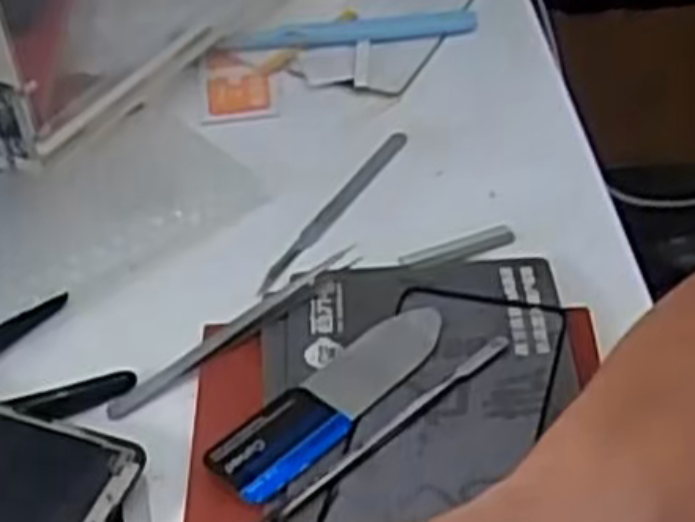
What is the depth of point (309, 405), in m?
0.459
